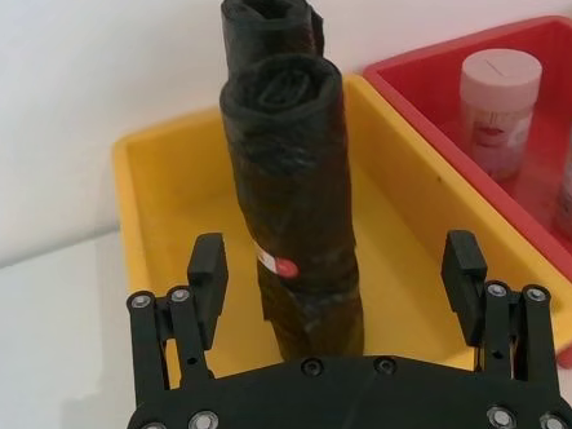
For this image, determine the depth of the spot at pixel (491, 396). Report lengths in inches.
4.3 inches
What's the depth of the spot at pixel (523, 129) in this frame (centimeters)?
32.8 centimeters
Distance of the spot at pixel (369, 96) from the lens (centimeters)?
33.8 centimeters
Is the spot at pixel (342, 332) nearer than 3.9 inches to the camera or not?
no
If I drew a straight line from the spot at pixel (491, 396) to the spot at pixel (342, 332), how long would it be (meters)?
0.121 meters
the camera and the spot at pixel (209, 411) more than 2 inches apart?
yes
